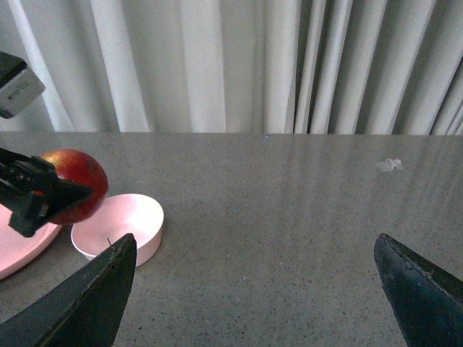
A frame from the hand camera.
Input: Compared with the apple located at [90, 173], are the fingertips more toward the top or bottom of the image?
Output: bottom
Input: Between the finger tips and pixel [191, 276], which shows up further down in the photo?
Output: pixel [191, 276]
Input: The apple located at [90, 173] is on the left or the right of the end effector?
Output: left
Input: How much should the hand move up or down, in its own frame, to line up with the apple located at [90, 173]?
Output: down: 81mm
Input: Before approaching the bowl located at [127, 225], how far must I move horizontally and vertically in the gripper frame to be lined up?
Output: left: 167mm and down: 212mm
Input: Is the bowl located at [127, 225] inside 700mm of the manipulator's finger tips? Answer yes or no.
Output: yes
